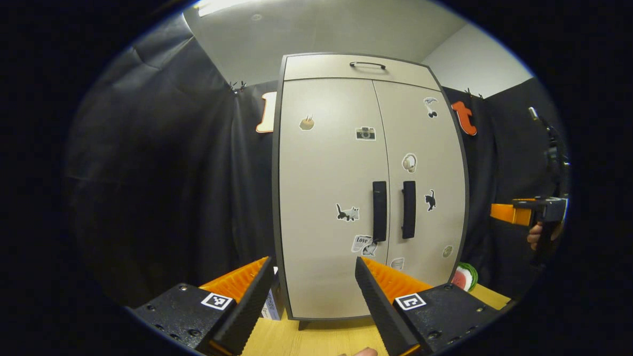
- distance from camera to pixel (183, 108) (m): 0.448
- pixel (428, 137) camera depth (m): 0.378
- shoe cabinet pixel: (370, 187)
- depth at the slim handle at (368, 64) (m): 0.406
